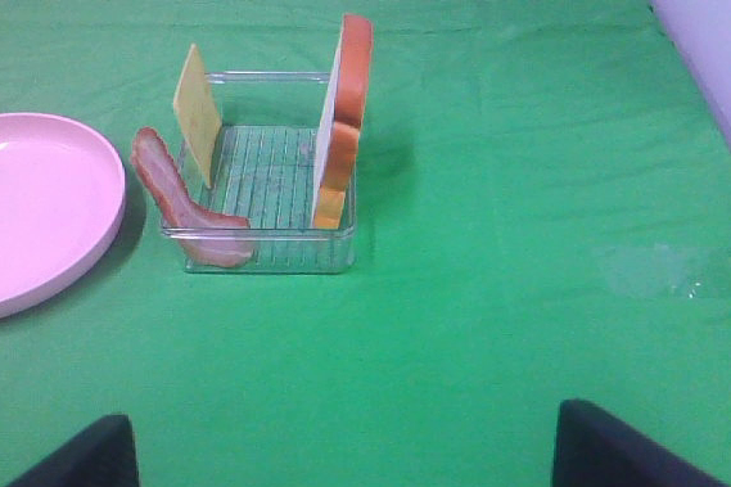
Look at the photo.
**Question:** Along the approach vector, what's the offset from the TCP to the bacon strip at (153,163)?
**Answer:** 12.8 in

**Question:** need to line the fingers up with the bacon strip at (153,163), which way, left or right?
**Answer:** Left

